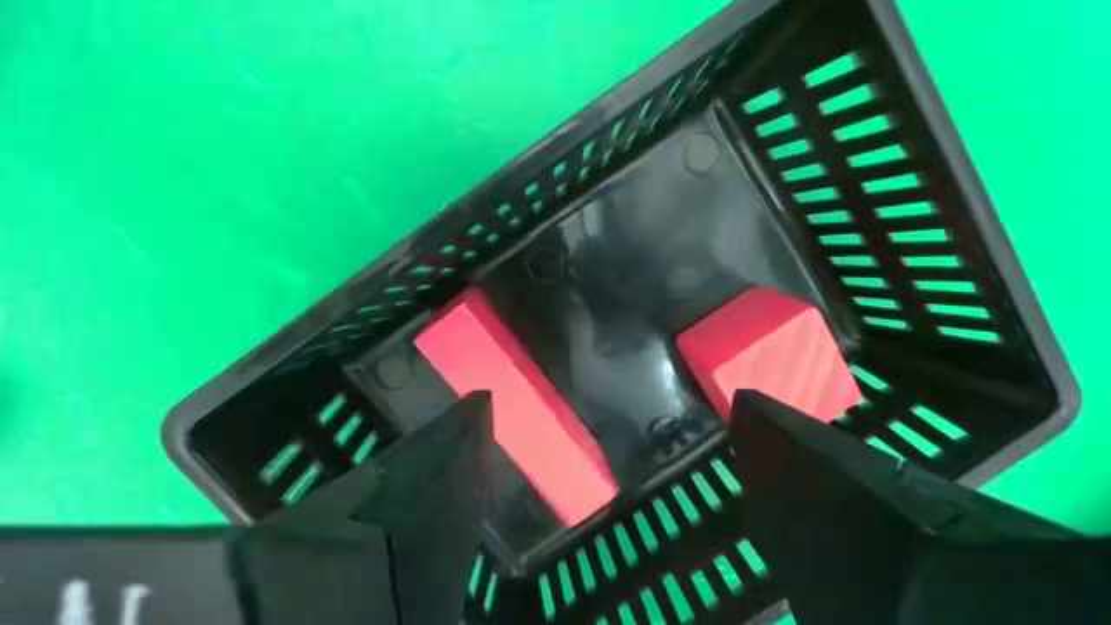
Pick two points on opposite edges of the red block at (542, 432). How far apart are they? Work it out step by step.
Actual size: about 6.2 cm
Endpoints: (442, 312), (602, 504)
Size in pixels = sqrt((602 - 442)^2 + (504 - 312)^2) = 250 px
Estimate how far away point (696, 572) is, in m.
0.14
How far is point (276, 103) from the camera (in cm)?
14.3
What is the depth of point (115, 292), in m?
0.15
